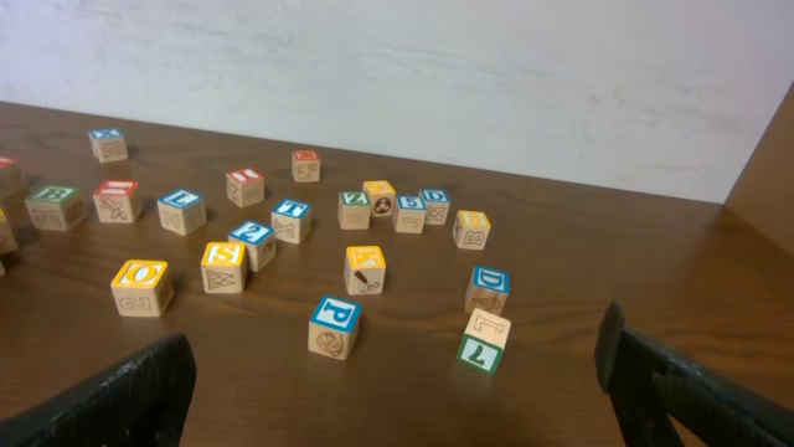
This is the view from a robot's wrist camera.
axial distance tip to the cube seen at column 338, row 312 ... 162 millimeters
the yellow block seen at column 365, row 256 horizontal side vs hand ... left
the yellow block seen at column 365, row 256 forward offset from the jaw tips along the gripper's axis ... 229 millimeters
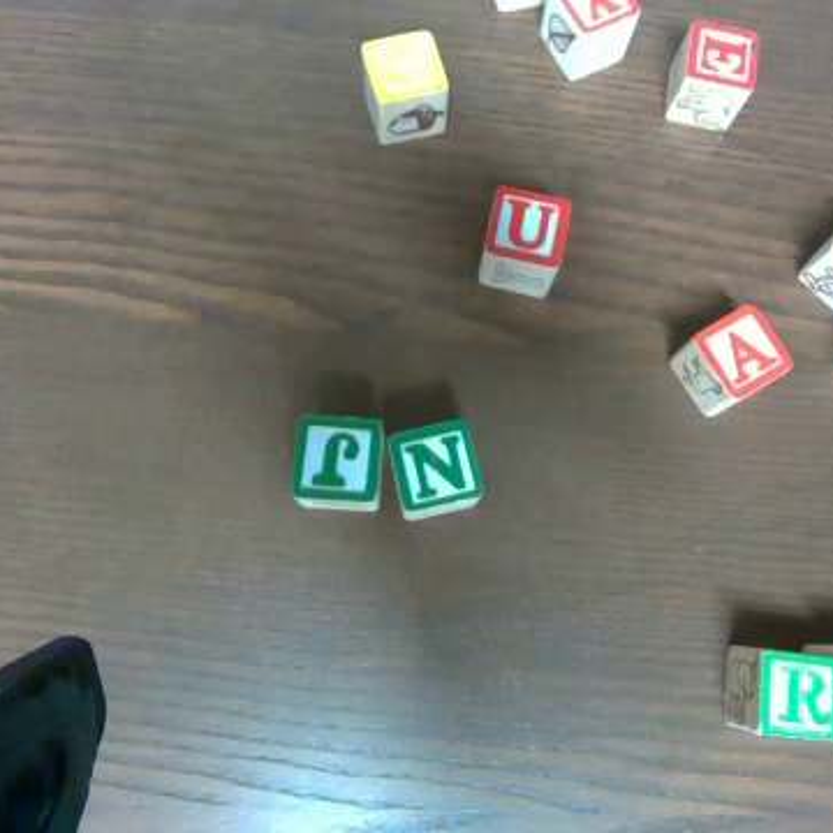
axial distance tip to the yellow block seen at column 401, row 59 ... 265 millimeters
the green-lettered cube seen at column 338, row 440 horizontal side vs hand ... left
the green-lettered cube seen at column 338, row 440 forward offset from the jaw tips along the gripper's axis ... 166 millimeters
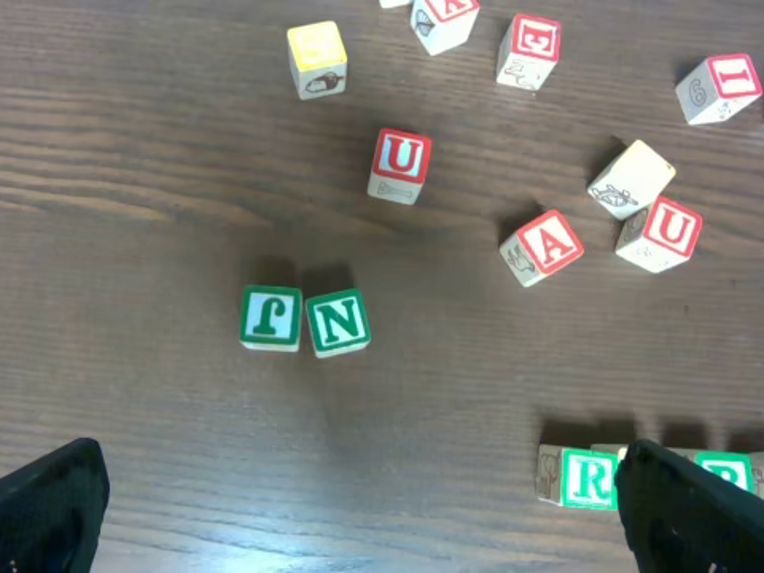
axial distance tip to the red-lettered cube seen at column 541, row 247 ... 195 millimeters
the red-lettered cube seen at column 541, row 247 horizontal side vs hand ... right
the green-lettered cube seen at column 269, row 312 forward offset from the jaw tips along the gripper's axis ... 163 millimeters
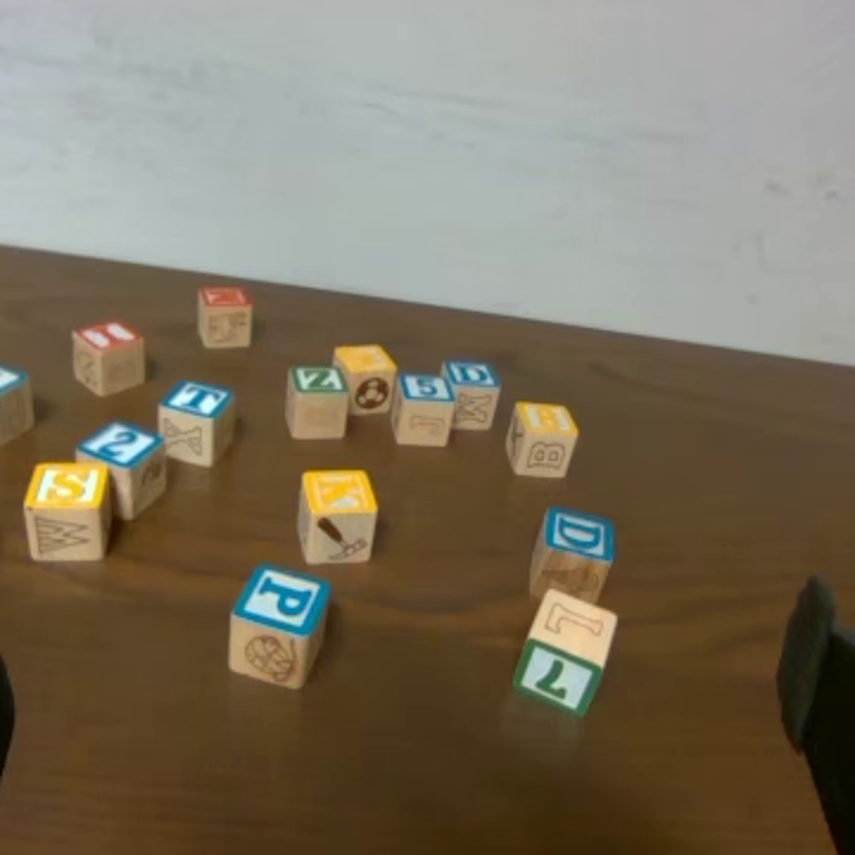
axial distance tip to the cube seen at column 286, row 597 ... 162 millimeters
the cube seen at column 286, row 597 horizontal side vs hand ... left
